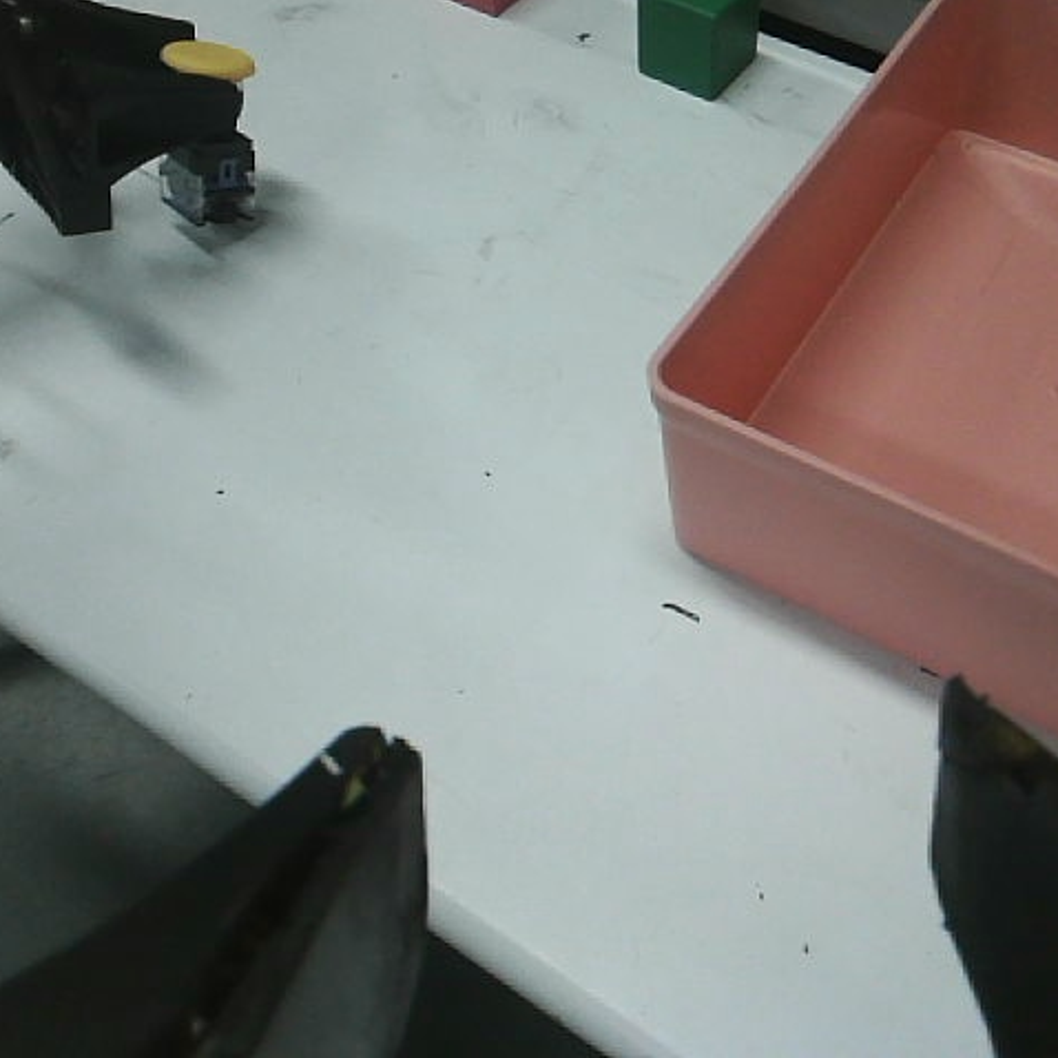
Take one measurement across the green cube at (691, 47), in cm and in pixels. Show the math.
Real span ~ 6.1 cm
Endpoints: (640, 47), (753, 47)
Span in the image = 753 - 640 = 113 px
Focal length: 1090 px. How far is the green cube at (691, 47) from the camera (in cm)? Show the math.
Distance from the camera = focal length * real span / span in the image = 1090 * 6.1 / 113 = 58.8 cm
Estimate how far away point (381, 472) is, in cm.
45.0
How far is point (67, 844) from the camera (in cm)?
113.1
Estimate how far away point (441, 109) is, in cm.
58.3
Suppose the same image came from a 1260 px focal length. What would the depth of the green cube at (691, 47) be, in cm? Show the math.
Distance from the camera = focal length * real span / span in the image = 1260 * 6.1 / 113 = 68.0 cm
